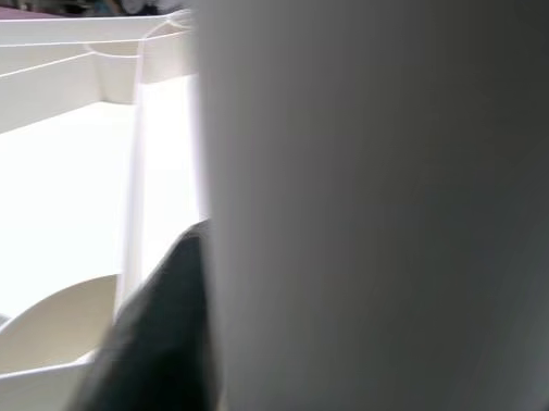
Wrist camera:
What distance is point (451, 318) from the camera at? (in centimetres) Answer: 5.9 centimetres
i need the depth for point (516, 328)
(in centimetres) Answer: 6.0 centimetres
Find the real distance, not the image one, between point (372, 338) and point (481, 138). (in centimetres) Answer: 3.1 centimetres
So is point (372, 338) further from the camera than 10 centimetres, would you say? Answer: No
